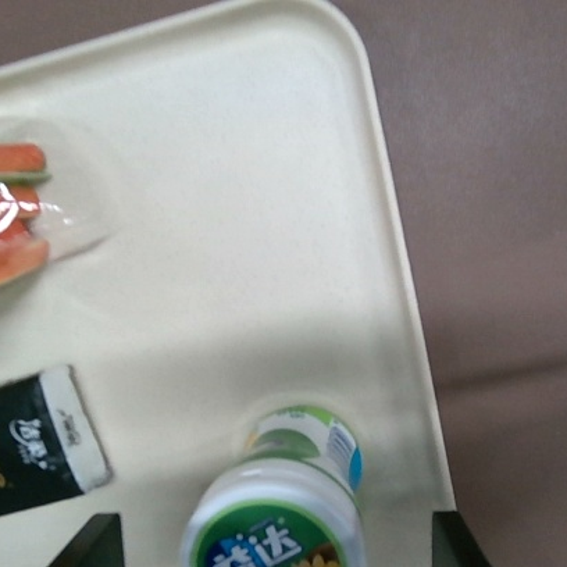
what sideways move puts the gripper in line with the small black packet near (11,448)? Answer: left 11 centimetres
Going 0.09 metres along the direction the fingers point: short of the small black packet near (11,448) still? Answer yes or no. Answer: no
